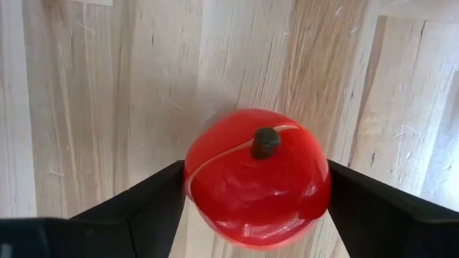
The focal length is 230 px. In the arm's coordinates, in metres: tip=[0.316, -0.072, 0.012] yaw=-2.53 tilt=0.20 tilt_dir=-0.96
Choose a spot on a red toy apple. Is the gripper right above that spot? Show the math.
Red toy apple: pixel (256, 175)
Going straight down, the gripper lands at: (255, 169)
Offset right in the picture ≈ -0.003 m
Offset up in the picture ≈ 0.006 m (measured parallel to the ground, though from here the point appears below the landing spot)
Picture right, in the arm's axes = (cos(yaw), sin(yaw)) = (cos(-2.53), sin(-2.53)) = (-0.819, -0.574)
Picture up, in the arm's axes = (-sin(yaw), cos(yaw)) = (0.574, -0.819)
Move = offset right × picture right + offset up × picture up = -0.003 × (-0.819, -0.574) + 0.006 × (0.574, -0.819) = (0.006, -0.003) m
New position = tip + move = (0.316, -0.072) + (0.006, -0.003) = (0.322, -0.075) m
Distance to move = √(0.006² + (-0.003)²) = 0.007 m
Lined up (within 0.02 m)? 0.007 < 0.02, so yes
